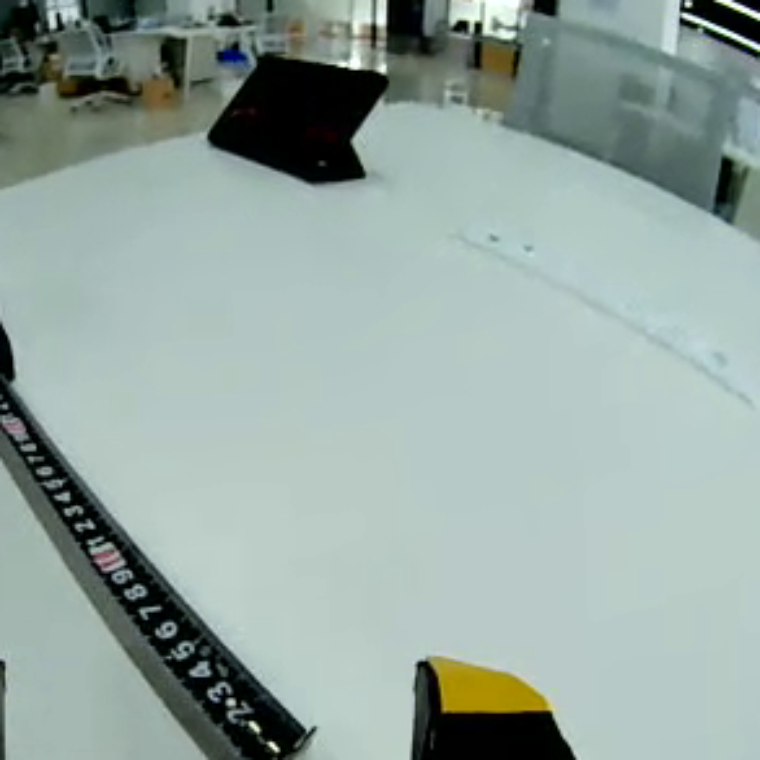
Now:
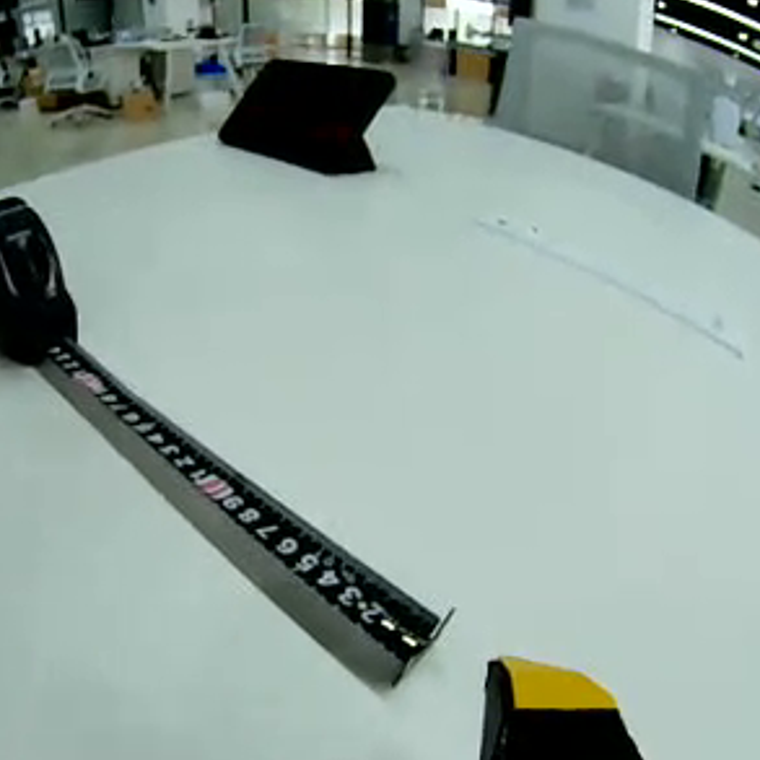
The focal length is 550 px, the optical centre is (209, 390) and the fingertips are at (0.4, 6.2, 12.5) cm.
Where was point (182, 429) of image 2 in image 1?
[90, 488]
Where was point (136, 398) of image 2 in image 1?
[54, 448]
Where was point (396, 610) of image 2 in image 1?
[264, 713]
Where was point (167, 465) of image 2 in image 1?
[66, 529]
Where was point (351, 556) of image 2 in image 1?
[226, 649]
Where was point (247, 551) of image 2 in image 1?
[128, 631]
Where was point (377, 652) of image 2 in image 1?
[235, 756]
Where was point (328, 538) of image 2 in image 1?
[206, 626]
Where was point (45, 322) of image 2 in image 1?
out of view
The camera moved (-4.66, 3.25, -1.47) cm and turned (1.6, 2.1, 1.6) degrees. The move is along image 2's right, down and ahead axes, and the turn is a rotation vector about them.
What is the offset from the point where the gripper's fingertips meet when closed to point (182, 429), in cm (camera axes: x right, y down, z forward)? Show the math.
Same point in image 1: (90, 488)
Lens distortion: small
With the camera's turn undone = (90, 488) rotated by (-1.6, -2.1, -1.6) degrees = (71, 508)
Disparity in x = 71 - 182 = -111 px
Pixels from centre = 71 - 209 = -138 px
Depth = (focal length × move right - pixels from centre × move ahead) / disparity = (550 × (-4.66) - (-138) × (-1.47)) / (-111) = (-2563 - 202.86) / (-111) = -2765.86 / (-111) = 24.9 cm
Right of the camera = (x - centre x) × depth / focal length = (182 - 209) × 24.9 / 550 = -1.2 cm
Down from the camera = (y - centre y) × depth / focal length = (429 - 390) × 24.9 / 550 = 1.8 cm
Offset = (right, down, depth) - fingertips = (-1.2, 1.8, 24.9) - (0.4, 6.2, 12.5) = (-1.6, -4.4, 12.4) cm
Between the fingers? no
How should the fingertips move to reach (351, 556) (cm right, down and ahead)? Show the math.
Same point in image 1: (226, 649)
Lens distortion: large, but it has little effect on this depth
With the camera's turn undone = (226, 649) rotated by (-1.6, -2.1, -1.6) degrees = (213, 668)
Disparity in x = 213 - 351 = -138 px
Pixels from centre = 213 - 209 = 4 px
Depth = (focal length × move right - pixels from centre × move ahead) / disparity = (550 × (-4.66) - 4 × (-1.47)) / (-138) = (-2563 - (-5.88)) / (-138) = -2557.12 / (-138) = 18.5 cm
Right of the camera ≈ 5.0 cm
Down from the camera ≈ 5.9 cm
Offset = (right, down, depth) - fingertips = (5.0, 5.9, 18.5) - (0.4, 6.2, 12.5) = (4.6, -0.3, 6.0) cm
Between the fingers? no
